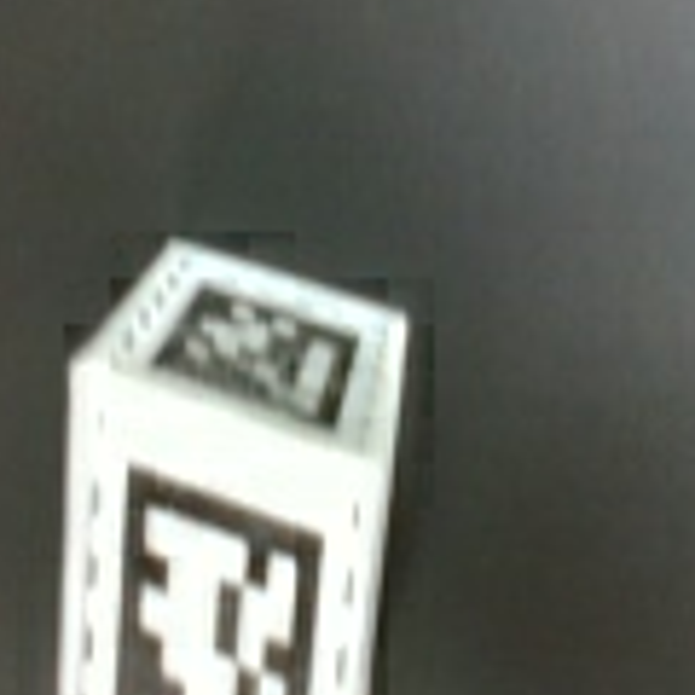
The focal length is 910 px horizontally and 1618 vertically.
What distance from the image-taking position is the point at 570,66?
0.348 ft

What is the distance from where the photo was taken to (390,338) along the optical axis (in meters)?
0.110

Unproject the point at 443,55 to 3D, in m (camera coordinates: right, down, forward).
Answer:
(0.011, -0.019, 0.108)

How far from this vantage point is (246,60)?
4.37 inches

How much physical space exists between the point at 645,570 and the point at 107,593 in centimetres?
6.5

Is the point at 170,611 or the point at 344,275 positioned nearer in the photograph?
the point at 170,611

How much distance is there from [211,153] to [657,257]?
54mm

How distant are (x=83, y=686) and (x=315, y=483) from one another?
0.028 m

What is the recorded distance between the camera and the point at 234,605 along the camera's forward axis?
9.0cm

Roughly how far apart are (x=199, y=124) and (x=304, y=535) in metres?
0.039

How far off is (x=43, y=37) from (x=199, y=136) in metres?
0.021

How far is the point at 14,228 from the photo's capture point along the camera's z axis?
0.389 feet

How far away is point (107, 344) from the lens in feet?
0.303

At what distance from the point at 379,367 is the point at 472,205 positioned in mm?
17

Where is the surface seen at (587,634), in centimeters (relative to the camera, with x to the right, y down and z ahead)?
(3.0, 2.0, 11.7)

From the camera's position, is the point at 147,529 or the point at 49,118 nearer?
the point at 147,529

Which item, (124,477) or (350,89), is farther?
(350,89)

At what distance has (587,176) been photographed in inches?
4.24

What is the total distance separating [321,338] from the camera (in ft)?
0.351

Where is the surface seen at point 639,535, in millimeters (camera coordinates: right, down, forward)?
(36, 13, 114)

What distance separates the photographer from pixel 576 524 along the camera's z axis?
0.376ft
